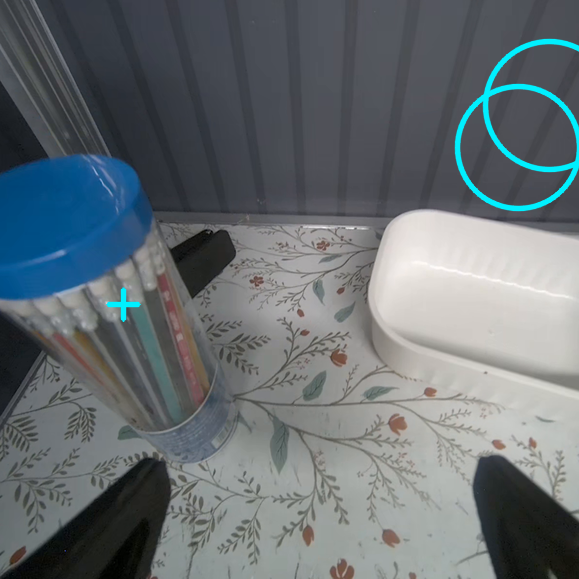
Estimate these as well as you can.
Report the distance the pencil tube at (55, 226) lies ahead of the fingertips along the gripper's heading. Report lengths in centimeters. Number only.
4.7
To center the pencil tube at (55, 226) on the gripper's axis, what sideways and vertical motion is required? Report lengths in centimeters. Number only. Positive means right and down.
[-9.1, -5.5]
